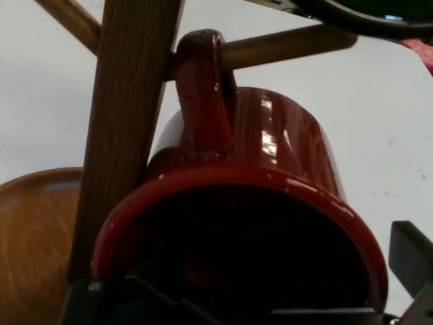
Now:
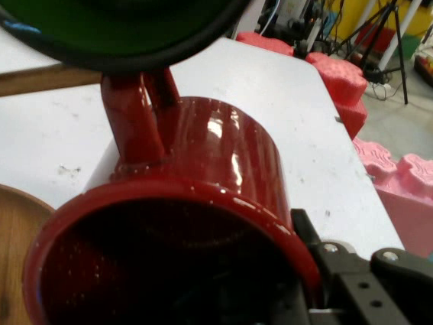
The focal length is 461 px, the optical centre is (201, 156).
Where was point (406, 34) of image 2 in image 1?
out of view
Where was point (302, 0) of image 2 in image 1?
out of view
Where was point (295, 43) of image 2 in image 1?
hidden
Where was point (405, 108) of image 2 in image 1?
out of view
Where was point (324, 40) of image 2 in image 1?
hidden
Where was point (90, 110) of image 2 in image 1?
hidden
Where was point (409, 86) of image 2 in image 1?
out of view
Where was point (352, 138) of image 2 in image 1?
out of view
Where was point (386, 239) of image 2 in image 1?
out of view
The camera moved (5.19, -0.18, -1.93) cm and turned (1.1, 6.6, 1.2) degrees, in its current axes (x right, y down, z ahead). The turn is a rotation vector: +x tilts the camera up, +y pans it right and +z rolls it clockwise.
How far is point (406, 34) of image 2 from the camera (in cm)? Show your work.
In image 1: out of view, so can't triangulate
Depth by eye ≈ 284.8 cm
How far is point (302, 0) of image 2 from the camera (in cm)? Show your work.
In image 1: out of view, so can't triangulate
Depth by eye ≈ 252.7 cm
